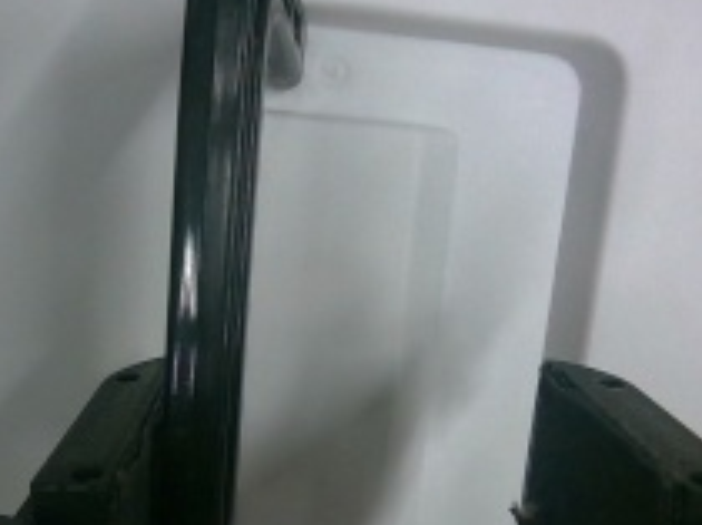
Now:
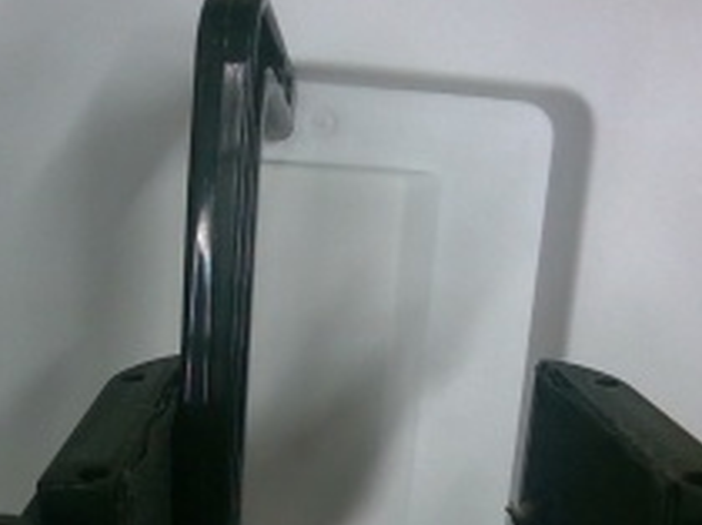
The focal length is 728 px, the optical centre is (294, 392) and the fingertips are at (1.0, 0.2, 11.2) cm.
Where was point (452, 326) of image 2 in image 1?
[469, 299]
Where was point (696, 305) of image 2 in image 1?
out of view
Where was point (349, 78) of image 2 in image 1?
[363, 22]
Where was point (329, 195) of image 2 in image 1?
[339, 152]
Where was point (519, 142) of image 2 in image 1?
[545, 98]
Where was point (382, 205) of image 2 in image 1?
[397, 164]
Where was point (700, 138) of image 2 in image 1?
out of view
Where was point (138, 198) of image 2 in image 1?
[120, 154]
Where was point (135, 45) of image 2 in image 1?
out of view
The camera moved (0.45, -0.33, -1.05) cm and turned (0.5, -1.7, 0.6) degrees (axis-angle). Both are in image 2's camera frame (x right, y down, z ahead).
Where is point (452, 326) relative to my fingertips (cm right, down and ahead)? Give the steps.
Match in image 1: (469, 299)
Lens distortion: small
Corrected for the turn = (469, 299) rotated by (-0.5, 1.7, -0.6) degrees = (491, 303)
Disparity in x = 491 - 452 = 39 px
Pixels from centre = 491 - 294 = 197 px
Depth = (focal length * move right - pixels from centre * move ahead) / disparity = (728 * 0.45 - 197 * (-1.05)) / 39 = (327.6 - (-206.85)) / 39 = 534.45 / 39 = 13.7 cm
Right of the camera = (x - centre x) * depth / focal length = (452 - 294) * 13.7 / 728 = 3.0 cm
Down from the camera = (y - centre y) * depth / focal length = (326 - 392) * 13.7 / 728 = -1.2 cm
From the fingertips = (right, down, depth) - fingertips = (3.0, -1.2, 13.7) - (1.0, 0.2, 11.2) = (2.0, -1.4, 2.5) cm
Is that point where the fingertips would close? no
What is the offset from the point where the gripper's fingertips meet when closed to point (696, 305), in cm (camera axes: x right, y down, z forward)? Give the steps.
Match in image 1: out of view, so can't triangulate
Depth ≈ 13.7 cm
Right of the camera = (x - centre x) * depth / focal length = (696 - 294) * 13.7 / 728 = 7.6 cm
Down from the camera = (y - centre y) * depth / focal length = (305 - 392) * 13.7 / 728 = -1.6 cm
From the fingertips = (right, down, depth) - fingertips = (7.6, -1.6, 13.7) - (1.0, 0.2, 11.2) = (6.6, -1.8, 2.5) cm
Is that point where the fingertips would close? no
